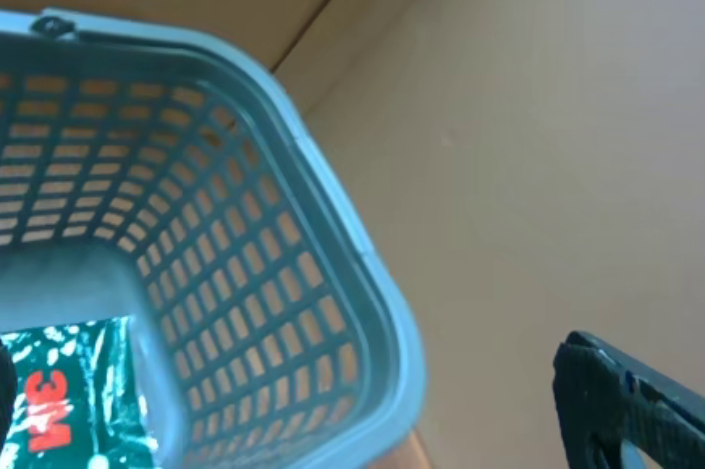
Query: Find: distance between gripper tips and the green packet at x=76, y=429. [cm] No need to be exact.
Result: about 39 centimetres
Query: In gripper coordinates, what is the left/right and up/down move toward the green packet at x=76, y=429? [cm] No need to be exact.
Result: left 17 centimetres and down 28 centimetres
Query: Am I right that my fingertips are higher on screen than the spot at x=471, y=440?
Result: yes
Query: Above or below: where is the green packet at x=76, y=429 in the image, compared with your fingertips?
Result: below
